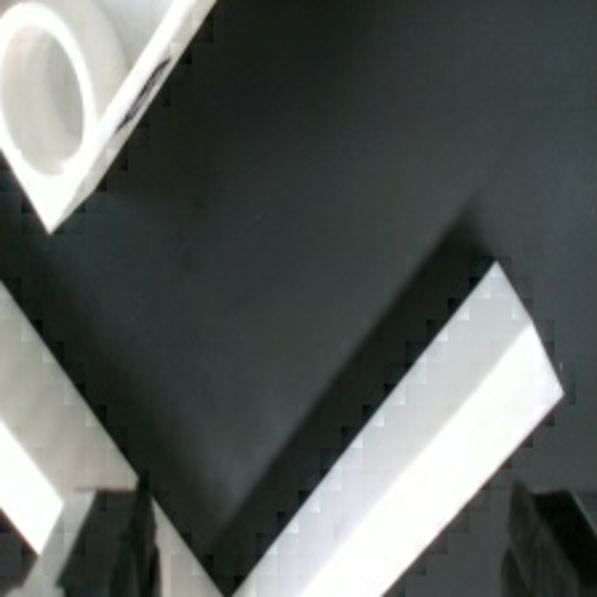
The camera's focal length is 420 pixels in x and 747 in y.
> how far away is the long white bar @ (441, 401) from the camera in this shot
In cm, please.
Looks like 15.5 cm.
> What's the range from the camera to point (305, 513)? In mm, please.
189 mm, roughly.
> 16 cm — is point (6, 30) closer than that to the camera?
yes
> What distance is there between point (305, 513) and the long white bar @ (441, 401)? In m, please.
0.069 m
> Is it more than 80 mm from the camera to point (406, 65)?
yes
